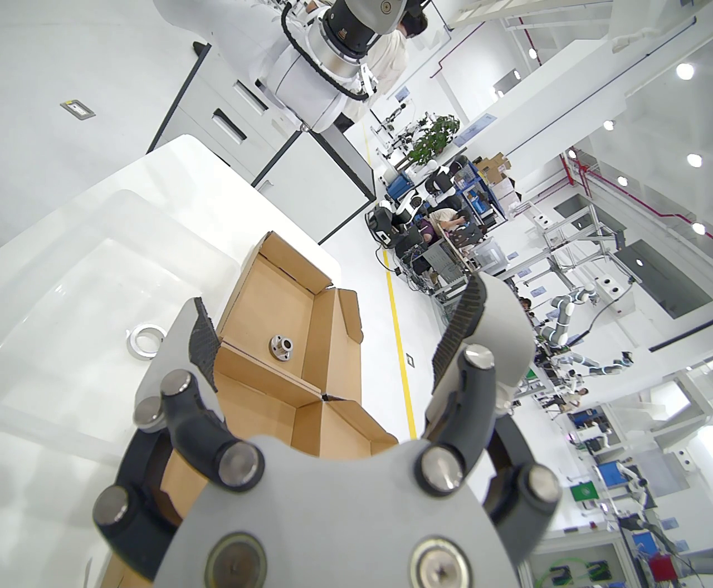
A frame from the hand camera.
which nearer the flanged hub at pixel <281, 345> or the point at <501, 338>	the point at <501, 338>
